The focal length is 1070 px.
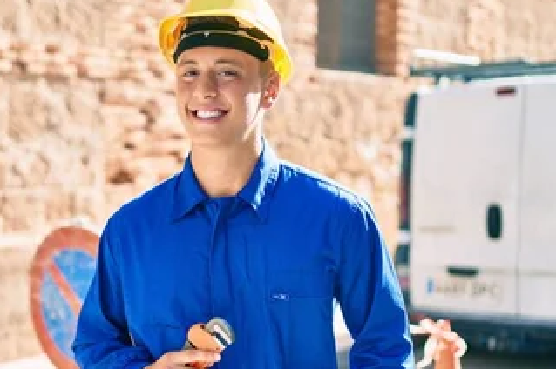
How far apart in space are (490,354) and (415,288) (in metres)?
1.05

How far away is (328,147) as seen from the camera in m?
11.6

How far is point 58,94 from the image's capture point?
812 cm

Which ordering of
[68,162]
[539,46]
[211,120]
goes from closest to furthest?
[211,120]
[68,162]
[539,46]

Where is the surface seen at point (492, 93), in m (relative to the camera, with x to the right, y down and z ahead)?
(1.58, -0.67, 8.09)

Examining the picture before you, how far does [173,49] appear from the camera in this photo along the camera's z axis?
2.84 meters

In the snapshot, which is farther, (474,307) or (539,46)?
(539,46)

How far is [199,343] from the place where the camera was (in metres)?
2.36

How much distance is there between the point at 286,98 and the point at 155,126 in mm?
2136

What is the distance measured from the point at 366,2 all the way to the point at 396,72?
895mm

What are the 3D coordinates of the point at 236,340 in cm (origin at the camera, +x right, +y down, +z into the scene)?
(-10, 36, 249)

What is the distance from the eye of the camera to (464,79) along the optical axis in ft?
30.3

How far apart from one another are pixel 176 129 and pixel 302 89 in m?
2.18

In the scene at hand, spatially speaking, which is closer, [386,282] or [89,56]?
[386,282]

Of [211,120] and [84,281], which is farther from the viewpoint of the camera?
[84,281]

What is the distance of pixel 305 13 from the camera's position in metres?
11.3

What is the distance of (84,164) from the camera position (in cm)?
837

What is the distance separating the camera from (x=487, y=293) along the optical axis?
26.9 ft

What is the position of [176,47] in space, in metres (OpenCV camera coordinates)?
(-0.25, -0.34, 2.67)

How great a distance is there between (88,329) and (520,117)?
18.8ft

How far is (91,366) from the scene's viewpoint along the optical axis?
8.88ft

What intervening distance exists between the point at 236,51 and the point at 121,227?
0.54m

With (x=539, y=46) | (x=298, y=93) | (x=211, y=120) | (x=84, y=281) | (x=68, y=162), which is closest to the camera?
(x=211, y=120)
